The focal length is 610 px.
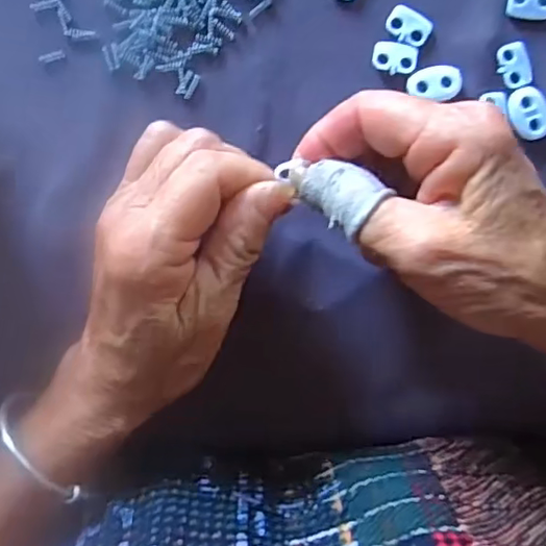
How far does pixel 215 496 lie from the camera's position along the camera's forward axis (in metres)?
0.27

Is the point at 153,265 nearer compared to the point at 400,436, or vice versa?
the point at 153,265

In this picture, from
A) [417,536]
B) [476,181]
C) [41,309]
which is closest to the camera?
[476,181]

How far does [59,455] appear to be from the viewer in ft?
0.84

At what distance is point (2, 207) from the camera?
0.935 feet

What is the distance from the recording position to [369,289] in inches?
10.93

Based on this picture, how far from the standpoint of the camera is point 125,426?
0.25m

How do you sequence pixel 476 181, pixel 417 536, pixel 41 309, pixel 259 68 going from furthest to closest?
pixel 41 309 → pixel 259 68 → pixel 417 536 → pixel 476 181

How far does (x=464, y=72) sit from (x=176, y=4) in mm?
129

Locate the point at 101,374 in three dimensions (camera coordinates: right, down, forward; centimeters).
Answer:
(-6.6, 3.7, 24.0)

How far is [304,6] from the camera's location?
25.4cm

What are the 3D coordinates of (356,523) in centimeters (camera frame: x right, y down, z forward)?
(3.2, 9.4, 25.0)

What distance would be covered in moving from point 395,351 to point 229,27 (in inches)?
6.59

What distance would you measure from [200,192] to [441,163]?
0.08 m

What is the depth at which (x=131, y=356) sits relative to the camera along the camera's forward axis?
0.23m

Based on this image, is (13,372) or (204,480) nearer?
(204,480)

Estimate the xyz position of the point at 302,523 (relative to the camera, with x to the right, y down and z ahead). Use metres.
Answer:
(0.012, 0.098, 0.261)

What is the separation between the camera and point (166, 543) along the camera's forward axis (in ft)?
0.79

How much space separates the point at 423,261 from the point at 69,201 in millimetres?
168

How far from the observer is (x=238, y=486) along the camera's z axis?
275 millimetres

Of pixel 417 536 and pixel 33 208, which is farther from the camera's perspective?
pixel 33 208

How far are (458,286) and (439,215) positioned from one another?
2.4cm

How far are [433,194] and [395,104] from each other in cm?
3.3
